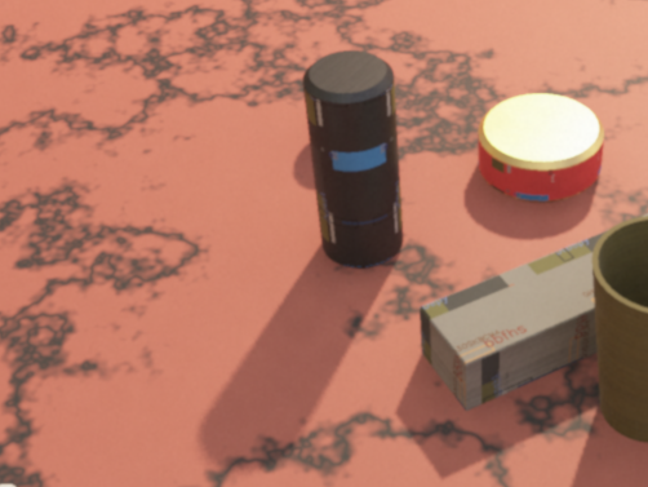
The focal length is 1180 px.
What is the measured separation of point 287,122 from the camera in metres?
0.883

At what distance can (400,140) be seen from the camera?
854 mm

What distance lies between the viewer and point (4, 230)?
81.5cm

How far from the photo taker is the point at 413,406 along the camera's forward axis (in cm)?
66.5

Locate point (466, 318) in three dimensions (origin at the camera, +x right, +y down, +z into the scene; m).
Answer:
(0.080, 0.042, 0.658)

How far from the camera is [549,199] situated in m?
0.781

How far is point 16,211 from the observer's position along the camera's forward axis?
0.830m

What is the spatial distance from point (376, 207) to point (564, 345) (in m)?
0.143

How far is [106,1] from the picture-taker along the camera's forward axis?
1041 millimetres

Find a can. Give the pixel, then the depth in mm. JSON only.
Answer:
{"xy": [540, 147], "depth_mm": 776}

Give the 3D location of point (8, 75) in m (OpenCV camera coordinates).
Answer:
(-0.251, -0.134, 0.963)

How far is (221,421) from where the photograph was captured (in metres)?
0.670
